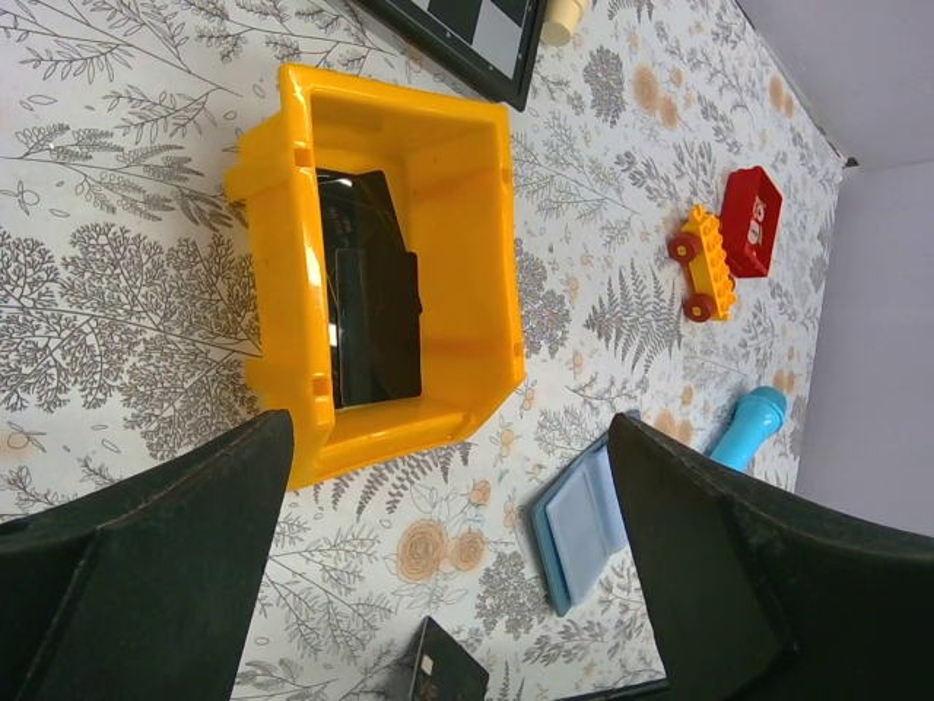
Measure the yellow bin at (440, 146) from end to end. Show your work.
True size: about 17.9 cm
Opposite edges: (362, 79), (387, 458)
Size in the image = sqrt((387 - 362)^2 + (458 - 79)^2) = 380 px
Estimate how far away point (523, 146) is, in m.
0.405
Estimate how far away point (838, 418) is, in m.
0.806
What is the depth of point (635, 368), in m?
0.510
